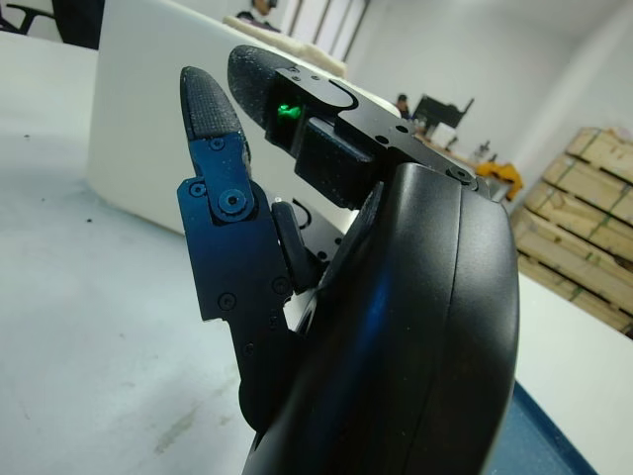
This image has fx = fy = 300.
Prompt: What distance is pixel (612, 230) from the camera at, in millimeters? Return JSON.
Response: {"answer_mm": 2142}

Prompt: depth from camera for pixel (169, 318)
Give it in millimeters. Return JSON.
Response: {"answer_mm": 189}

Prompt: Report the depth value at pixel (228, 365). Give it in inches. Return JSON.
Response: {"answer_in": 7.1}

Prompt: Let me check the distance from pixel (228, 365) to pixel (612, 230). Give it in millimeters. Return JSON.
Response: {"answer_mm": 3039}

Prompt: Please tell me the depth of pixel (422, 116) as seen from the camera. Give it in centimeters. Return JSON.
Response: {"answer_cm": 306.0}

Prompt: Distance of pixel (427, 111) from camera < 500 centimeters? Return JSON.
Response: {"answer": true}

